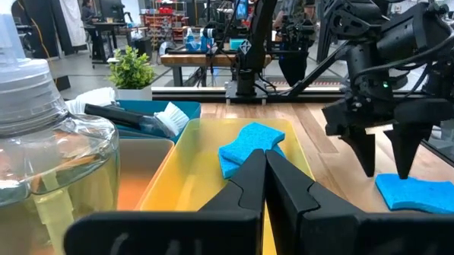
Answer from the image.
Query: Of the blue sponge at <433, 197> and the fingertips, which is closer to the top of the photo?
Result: The fingertips are nearer the top of the photo than the blue sponge at <433, 197>.
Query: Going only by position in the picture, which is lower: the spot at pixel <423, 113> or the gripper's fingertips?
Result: In the picture, the gripper's fingertips appear lower than the spot at pixel <423, 113>.
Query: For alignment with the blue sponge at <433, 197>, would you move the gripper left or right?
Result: I'd say right.
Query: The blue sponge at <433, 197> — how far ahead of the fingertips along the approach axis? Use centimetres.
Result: Roughly 19.4 cm.
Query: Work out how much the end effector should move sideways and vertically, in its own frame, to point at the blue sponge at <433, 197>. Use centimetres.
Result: It's 25.9 cm right and 16.8 cm down in the gripper's frame.
